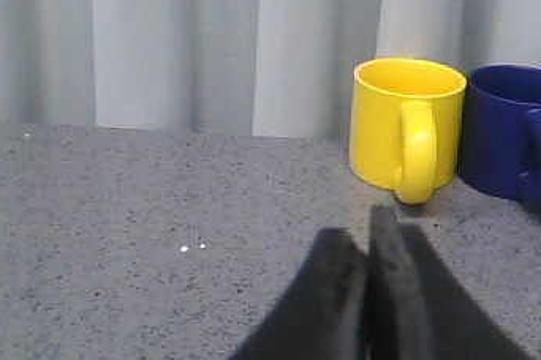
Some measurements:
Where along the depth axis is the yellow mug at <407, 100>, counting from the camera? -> Around 57.2 cm.
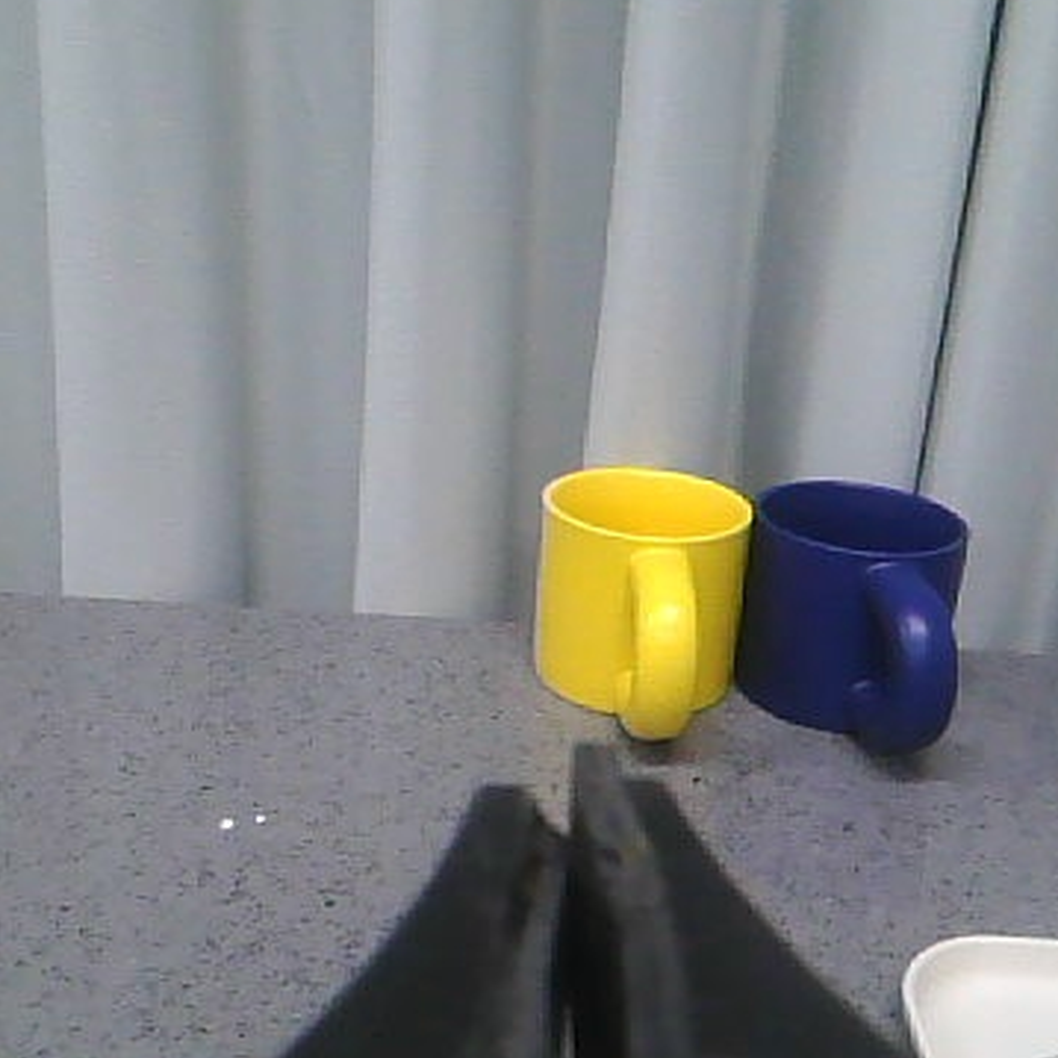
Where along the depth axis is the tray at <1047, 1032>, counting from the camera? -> Around 42.9 cm.
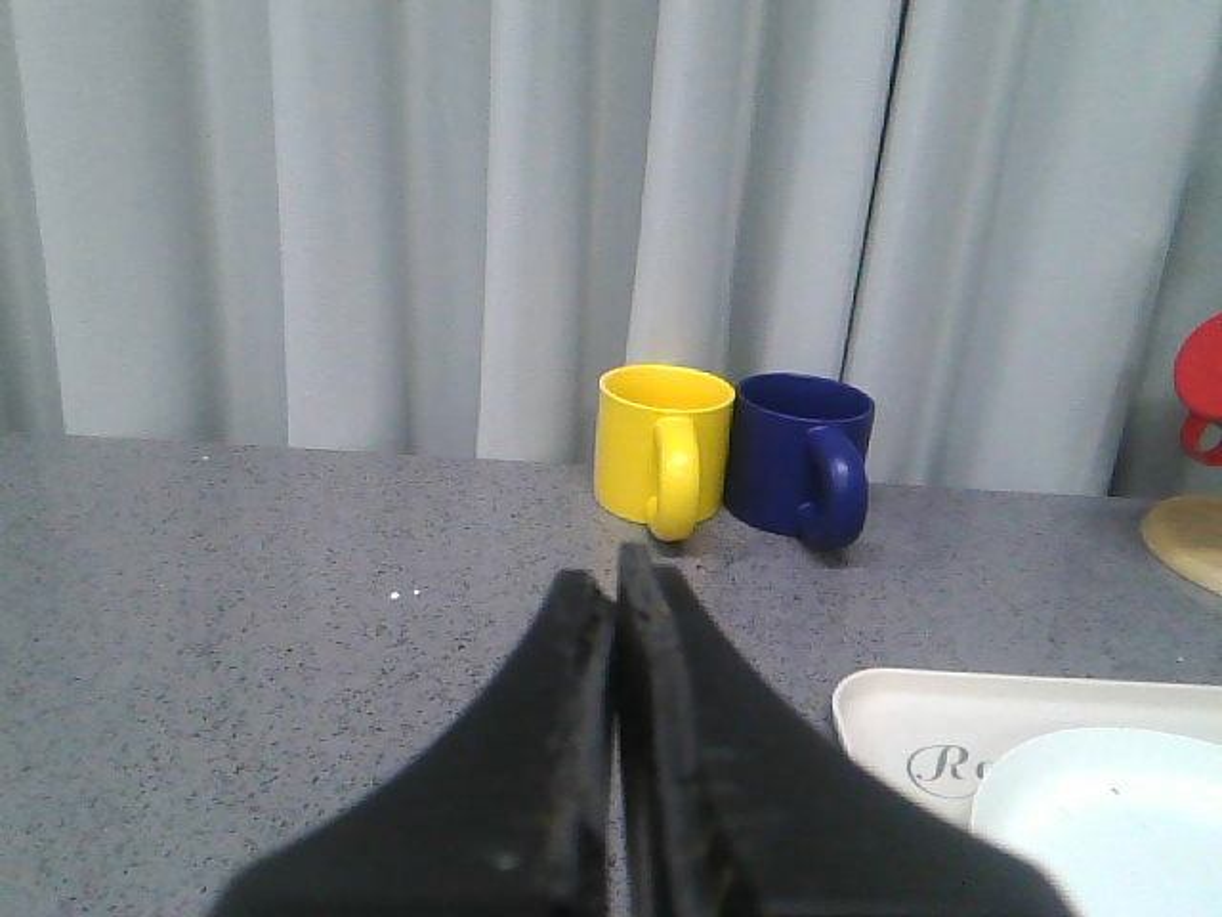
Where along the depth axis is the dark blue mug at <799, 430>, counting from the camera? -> Around 57.1 cm.
